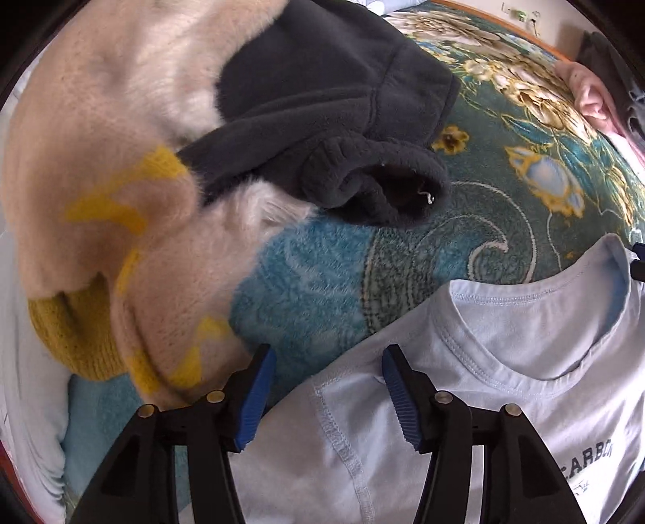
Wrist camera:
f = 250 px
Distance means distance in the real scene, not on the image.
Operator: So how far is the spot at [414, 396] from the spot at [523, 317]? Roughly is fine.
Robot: 0.09 meters
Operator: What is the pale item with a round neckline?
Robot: It is a light-colored shirt.
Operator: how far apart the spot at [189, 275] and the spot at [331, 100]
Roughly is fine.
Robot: 0.10 meters
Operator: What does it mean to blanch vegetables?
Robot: Boil briefly, then cool in ice water
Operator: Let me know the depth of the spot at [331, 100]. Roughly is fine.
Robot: 0.09 meters
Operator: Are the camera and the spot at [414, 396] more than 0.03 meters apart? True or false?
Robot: true
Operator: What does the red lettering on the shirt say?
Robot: The lettering is dark, not red; part of it reads "CARBA".
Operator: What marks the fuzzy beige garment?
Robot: Yellow stripe-like patches
